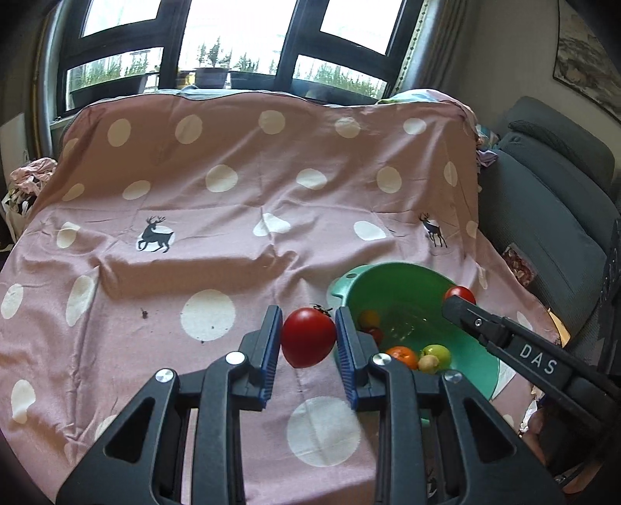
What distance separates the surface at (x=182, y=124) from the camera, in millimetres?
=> about 430 mm
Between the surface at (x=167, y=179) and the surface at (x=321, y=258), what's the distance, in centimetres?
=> about 37.7 cm
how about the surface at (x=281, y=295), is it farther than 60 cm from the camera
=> no
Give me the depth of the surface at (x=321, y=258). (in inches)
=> about 13.6 in
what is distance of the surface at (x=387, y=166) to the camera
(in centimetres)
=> about 55.9 cm
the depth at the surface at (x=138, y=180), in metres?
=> about 0.416 m
